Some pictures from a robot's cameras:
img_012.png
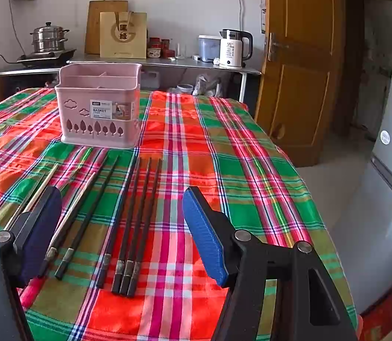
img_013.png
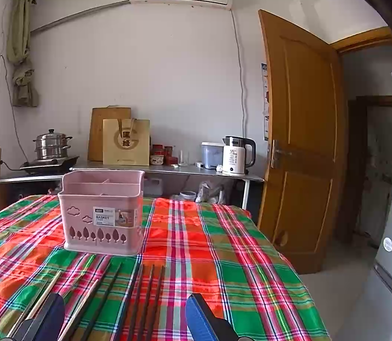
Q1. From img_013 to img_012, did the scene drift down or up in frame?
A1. up

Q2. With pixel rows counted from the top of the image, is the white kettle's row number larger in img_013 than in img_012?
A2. yes

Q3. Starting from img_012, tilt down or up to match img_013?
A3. up

